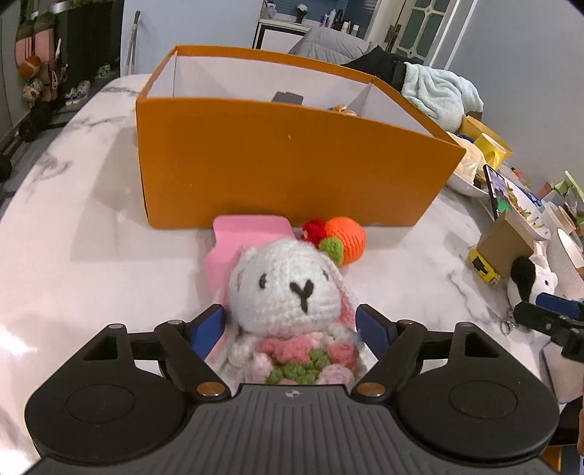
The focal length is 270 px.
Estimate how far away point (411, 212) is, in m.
0.285
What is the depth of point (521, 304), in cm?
23.1
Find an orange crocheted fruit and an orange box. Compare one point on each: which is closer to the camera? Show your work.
Orange crocheted fruit: at (351, 235), depth ≈ 21.5 cm
Orange box: at (219, 149), depth ≈ 17.2 cm
Compare the depths: 17.2 < 21.5
Answer: orange box
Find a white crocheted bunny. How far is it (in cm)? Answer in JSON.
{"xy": [287, 291], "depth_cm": 12.4}
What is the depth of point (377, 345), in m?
0.112
